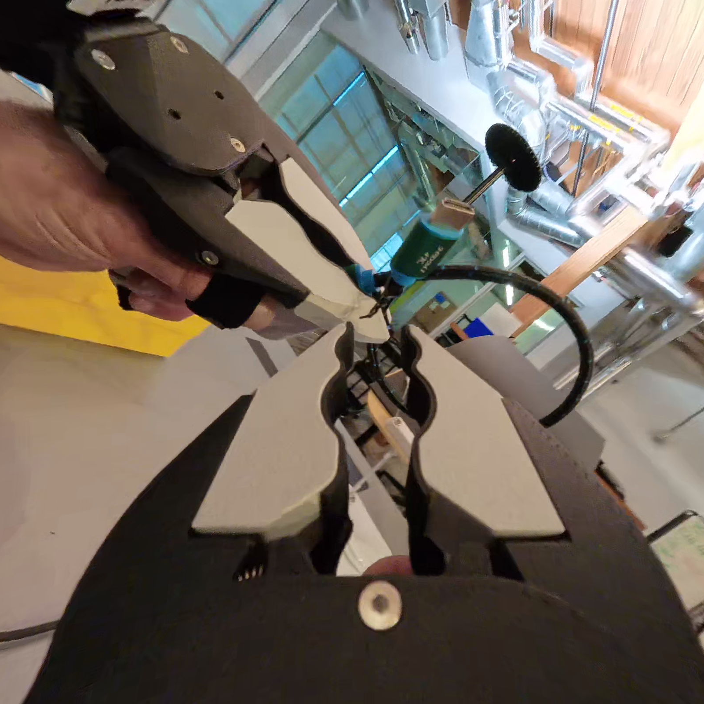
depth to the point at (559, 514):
2.5 in.
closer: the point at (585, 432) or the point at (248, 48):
The point at (585, 432).
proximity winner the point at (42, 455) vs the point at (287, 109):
The point at (42, 455).
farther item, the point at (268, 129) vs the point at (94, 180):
The point at (268, 129).
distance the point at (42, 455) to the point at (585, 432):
29.6 in.
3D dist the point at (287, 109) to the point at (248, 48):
32.2 in.
